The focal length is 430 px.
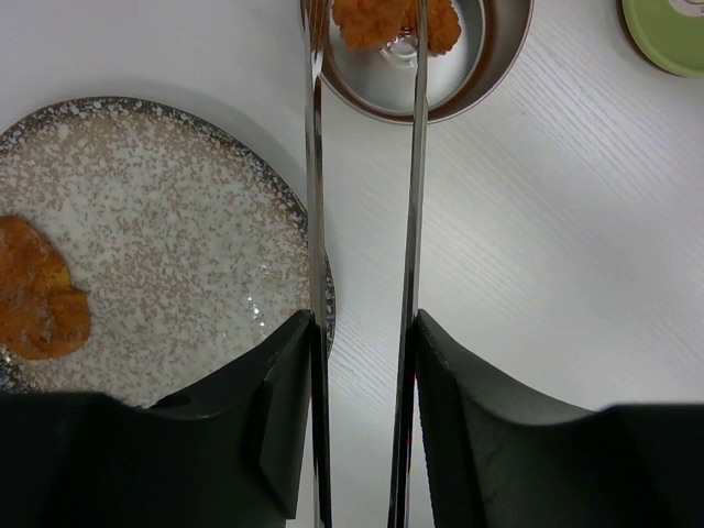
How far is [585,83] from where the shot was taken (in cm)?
27.1

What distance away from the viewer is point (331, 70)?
0.265 meters

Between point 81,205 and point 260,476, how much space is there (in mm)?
292

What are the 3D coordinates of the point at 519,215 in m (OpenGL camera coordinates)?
(0.112, 0.034, -0.296)

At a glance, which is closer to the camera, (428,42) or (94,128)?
(428,42)

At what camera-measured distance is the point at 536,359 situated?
12.78 inches

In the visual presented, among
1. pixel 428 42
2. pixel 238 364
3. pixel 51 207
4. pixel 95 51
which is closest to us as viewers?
pixel 238 364

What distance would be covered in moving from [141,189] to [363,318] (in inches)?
7.08

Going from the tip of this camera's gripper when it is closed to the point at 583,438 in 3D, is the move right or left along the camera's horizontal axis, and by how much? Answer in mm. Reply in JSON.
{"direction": "right", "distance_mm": 19}

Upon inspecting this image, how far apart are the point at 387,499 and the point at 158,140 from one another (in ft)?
1.096

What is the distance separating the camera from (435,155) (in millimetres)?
287

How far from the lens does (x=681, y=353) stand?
319mm

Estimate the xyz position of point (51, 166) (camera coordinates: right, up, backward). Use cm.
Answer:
(-20.8, 6.7, -28.9)

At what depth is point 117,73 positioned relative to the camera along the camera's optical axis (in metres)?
0.279

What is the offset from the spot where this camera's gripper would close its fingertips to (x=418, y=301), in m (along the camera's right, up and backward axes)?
(0.044, -0.008, -0.166)

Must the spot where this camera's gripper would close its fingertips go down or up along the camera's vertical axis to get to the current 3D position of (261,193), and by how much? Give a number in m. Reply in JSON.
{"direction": "up", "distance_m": 0.066}

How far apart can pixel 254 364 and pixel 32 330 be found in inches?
11.04

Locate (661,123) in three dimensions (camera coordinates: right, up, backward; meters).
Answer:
(0.198, 0.092, -0.276)

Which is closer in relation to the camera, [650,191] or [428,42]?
[428,42]

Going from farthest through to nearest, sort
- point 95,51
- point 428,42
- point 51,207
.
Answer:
point 51,207
point 95,51
point 428,42

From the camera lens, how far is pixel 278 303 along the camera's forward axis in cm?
30.9

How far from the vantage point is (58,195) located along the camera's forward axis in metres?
0.295

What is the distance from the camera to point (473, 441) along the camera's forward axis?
0.063 metres

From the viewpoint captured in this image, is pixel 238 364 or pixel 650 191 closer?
pixel 238 364

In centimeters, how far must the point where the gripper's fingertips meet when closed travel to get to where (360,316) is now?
17.2

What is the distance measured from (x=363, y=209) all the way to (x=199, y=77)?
0.451 feet

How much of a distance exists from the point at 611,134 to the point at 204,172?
27.0 centimetres
